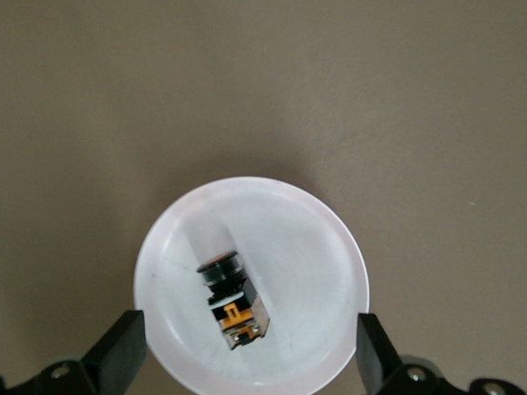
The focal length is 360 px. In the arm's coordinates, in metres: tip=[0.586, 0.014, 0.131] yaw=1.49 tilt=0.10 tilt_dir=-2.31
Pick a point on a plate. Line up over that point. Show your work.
Plate: pixel (299, 236)
Going straight down, the gripper lands at: (275, 255)
Offset right in the picture ≈ 0.019 m
Offset up in the picture ≈ 0.017 m
Picture right, in the arm's axes = (cos(yaw), sin(yaw)) = (cos(1.49), sin(1.49)) = (0.081, 0.997)
Picture up, in the arm's axes = (-sin(yaw), cos(yaw)) = (-0.997, 0.081)
Move = offset right · picture right + offset up · picture up = 0.019 · (0.081, 0.997) + 0.017 · (-0.997, 0.081) = (-0.015, 0.020) m
New position = tip + move = (0.586, 0.014) + (-0.015, 0.020) = (0.571, 0.034) m
Distance to move = √((-0.015)² + 0.020²) = 0.025 m
Lined up already (within 0.02 m)? 0.025 ≥ 0.02, so no
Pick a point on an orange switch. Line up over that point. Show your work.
Orange switch: pixel (232, 303)
Going straight down, the gripper lands at: (275, 255)
Offset right in the picture ≈ -0.029 m
Offset up in the picture ≈ -0.027 m
Picture right, in the arm's axes = (cos(yaw), sin(yaw)) = (cos(1.49), sin(1.49)) = (0.081, 0.997)
Picture up, in the arm's axes = (-sin(yaw), cos(yaw)) = (-0.997, 0.081)
Move = offset right · picture right + offset up · picture up = -0.029 · (0.081, 0.997) + (-0.027) · (-0.997, 0.081) = (0.025, -0.031) m
New position = tip + move = (0.586, 0.014) + (0.025, -0.031) = (0.611, -0.017) m
Distance to move = √(0.025² + (-0.031)²) = 0.040 m
Lined up already (within 0.02 m)? 0.040 ≥ 0.02, so no
